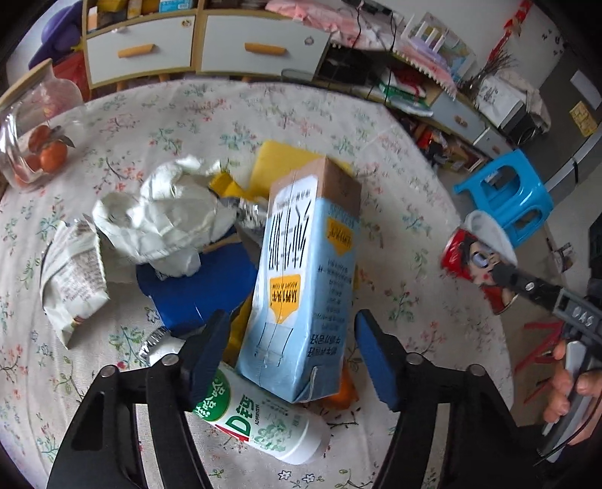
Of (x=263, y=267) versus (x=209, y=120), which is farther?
(x=209, y=120)

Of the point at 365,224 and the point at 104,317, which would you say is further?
the point at 365,224

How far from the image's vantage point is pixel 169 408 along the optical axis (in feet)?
0.16

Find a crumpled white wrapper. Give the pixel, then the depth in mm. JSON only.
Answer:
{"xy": [165, 218], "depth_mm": 93}

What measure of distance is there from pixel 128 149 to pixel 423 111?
3.314 feet

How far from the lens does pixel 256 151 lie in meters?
0.21

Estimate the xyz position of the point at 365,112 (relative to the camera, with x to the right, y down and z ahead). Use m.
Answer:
(0.121, -0.238, 0.325)

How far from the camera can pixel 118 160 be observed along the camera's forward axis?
161mm

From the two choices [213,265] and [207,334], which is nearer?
[207,334]

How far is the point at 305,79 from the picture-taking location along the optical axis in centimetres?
58.2

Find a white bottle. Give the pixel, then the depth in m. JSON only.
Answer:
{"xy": [263, 425], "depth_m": 0.089}

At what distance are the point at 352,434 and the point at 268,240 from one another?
148mm

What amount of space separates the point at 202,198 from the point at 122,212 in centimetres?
4.3

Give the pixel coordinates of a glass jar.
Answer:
(37, 143)

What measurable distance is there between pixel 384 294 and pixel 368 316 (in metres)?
0.09

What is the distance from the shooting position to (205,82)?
9.68 inches

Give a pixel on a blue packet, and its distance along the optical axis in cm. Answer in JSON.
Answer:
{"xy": [199, 286], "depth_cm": 12.8}

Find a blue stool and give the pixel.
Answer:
[504, 195]

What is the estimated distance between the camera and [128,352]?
0.11 m

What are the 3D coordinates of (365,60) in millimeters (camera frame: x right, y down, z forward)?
(241, -655, 553)

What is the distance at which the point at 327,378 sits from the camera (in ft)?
0.31

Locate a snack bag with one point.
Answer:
[75, 274]

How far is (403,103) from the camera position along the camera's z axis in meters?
0.69
